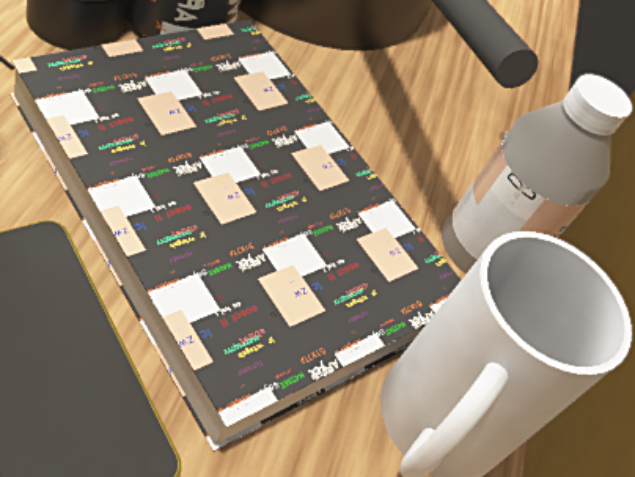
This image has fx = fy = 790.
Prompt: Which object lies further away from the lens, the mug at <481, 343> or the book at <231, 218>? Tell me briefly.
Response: The book is further.

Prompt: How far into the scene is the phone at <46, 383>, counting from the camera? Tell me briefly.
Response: I'd estimate 343 millimetres.

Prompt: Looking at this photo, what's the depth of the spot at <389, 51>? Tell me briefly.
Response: I'd estimate 586 millimetres.

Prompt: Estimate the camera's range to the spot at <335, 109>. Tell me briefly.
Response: 526 millimetres, roughly.

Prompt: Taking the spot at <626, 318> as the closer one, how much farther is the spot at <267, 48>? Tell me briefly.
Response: by 166 millimetres

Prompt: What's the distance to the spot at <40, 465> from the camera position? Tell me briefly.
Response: The depth is 323 millimetres.

